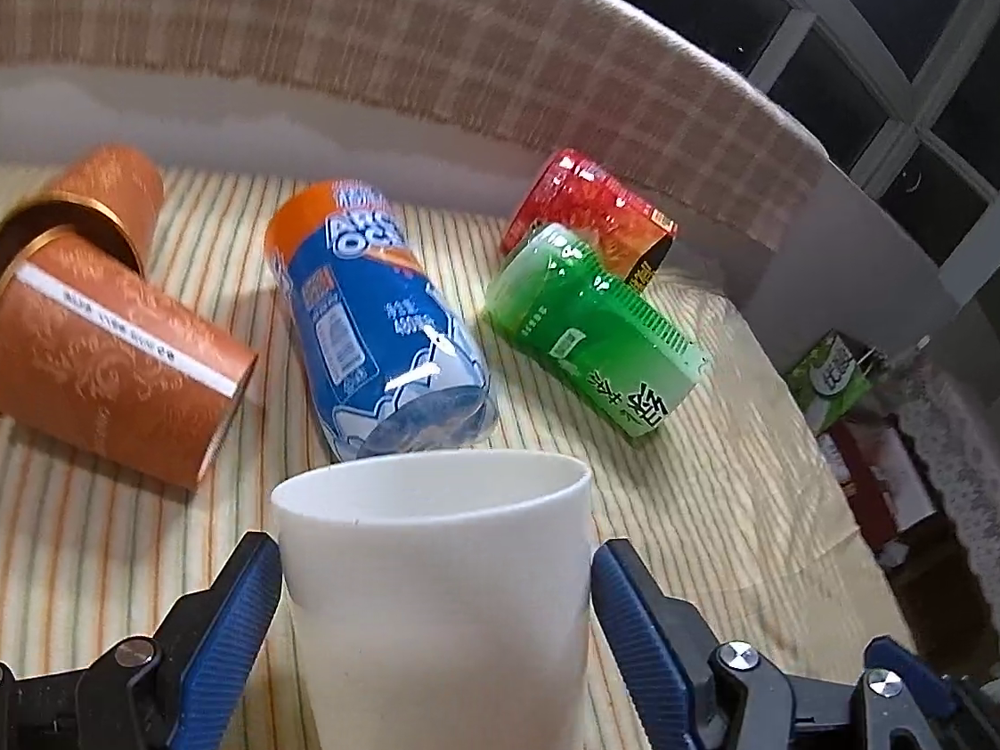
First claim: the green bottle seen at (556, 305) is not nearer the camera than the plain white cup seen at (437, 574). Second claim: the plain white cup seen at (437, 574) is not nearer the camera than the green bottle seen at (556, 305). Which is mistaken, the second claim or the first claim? the second claim
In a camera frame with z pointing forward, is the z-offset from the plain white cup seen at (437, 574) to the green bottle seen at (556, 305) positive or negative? positive
